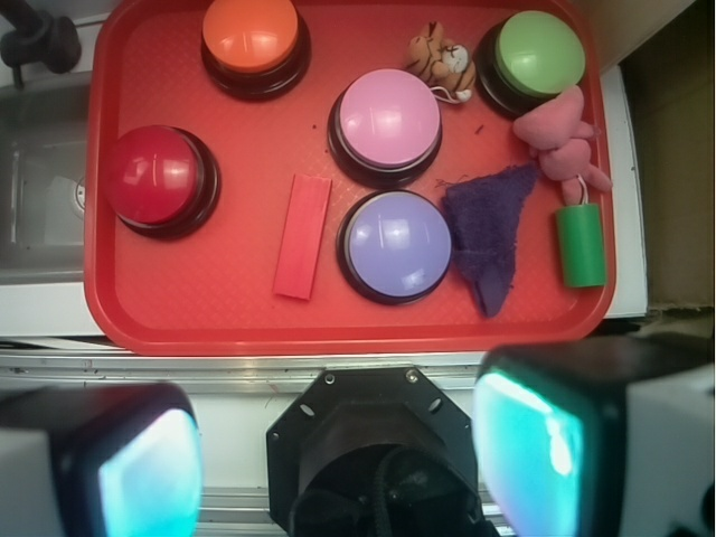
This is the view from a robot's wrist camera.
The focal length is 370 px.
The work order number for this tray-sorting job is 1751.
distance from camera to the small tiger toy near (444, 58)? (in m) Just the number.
0.263

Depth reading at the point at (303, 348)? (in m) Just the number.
0.271

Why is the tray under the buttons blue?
It isn't blue; the tray is red.

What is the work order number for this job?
The work order number is 1751.

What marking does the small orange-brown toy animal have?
It has dark stripes like a tiger's.

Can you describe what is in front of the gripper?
A red tray holds several round, domed buttons with black bases, along with two small toy animals, a piece of dark cloth and a couple of block-like objects. Part of a grey sink and a dark tap are visible to the left of the tray.

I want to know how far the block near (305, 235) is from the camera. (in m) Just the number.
0.272

